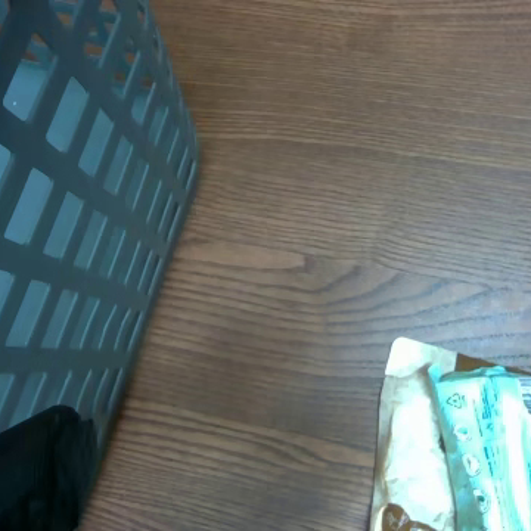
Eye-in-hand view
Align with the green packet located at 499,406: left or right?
Right!
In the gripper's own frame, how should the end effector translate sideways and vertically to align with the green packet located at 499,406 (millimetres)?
The gripper should go 109 millimetres to the right and 128 millimetres down.
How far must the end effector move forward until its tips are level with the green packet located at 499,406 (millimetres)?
About 148 millimetres along the axis.
